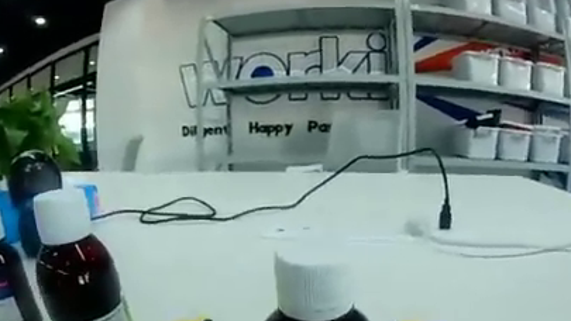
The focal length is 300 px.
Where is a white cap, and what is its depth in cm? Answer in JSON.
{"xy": [310, 272], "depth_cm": 8.9}
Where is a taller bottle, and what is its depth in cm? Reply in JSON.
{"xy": [76, 268], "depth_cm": 10.1}
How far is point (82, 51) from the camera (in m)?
3.184
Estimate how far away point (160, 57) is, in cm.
264.3
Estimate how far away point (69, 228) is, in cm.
10.2
